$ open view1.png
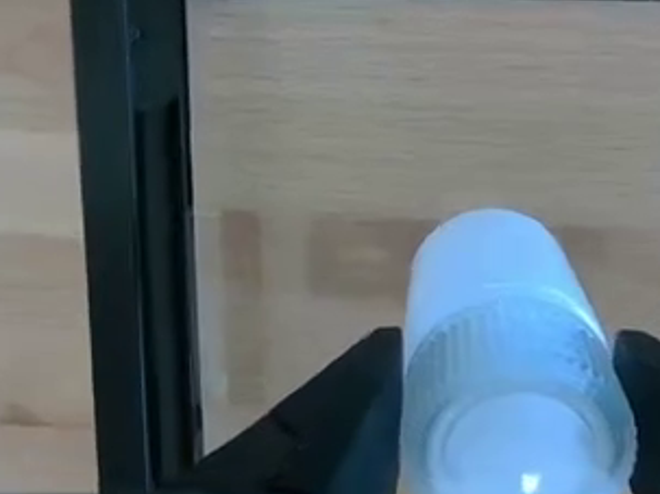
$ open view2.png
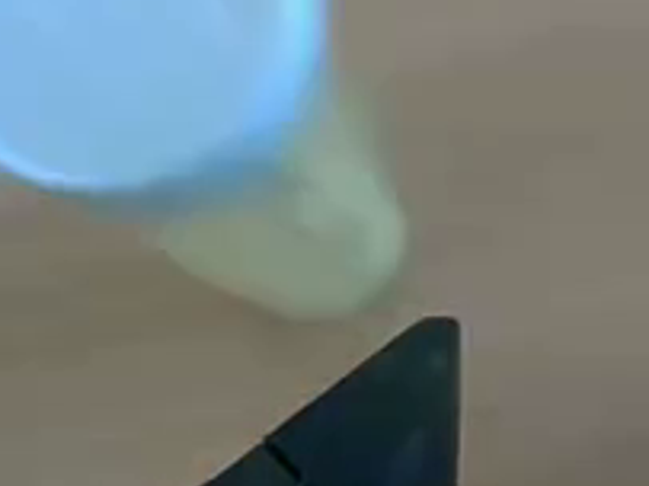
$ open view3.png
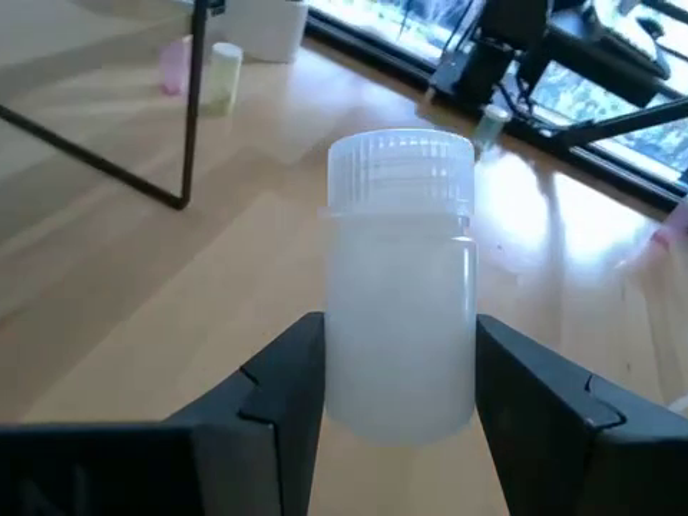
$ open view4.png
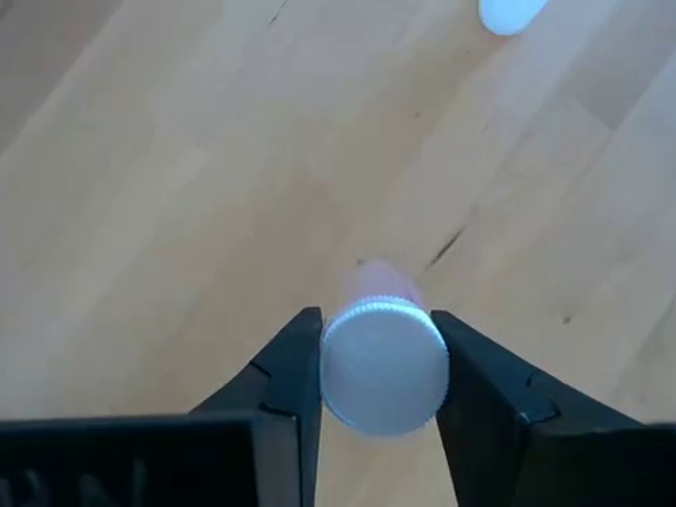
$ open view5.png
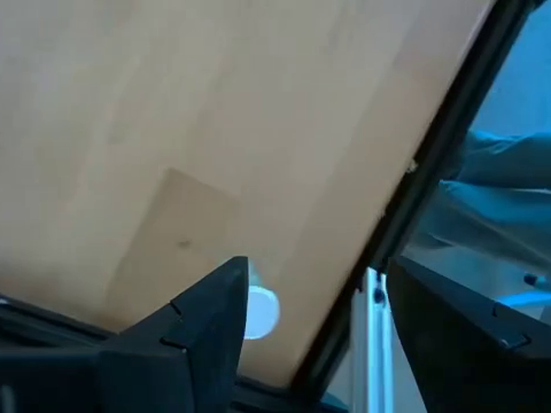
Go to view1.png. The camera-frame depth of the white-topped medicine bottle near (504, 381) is 9.1 centimeters.
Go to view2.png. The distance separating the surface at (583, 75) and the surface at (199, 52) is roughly 6.9 centimeters.
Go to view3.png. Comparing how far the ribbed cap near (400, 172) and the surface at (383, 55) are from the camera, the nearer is the ribbed cap near (400, 172).
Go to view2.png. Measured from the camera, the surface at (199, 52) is 7.5 centimeters away.
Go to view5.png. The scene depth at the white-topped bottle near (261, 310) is 19.2 centimeters.
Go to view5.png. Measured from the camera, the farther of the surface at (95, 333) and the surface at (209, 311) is the surface at (95, 333).
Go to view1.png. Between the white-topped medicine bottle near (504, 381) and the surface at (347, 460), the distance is 2.8 centimeters.
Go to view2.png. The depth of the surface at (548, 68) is 13.1 centimeters.
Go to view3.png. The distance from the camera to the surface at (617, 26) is 94.3 centimeters.
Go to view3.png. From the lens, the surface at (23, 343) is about 25.5 centimeters away.
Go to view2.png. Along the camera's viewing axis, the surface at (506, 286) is 12.6 centimeters out.
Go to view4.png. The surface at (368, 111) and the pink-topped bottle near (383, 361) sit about 21.6 centimeters from each other.
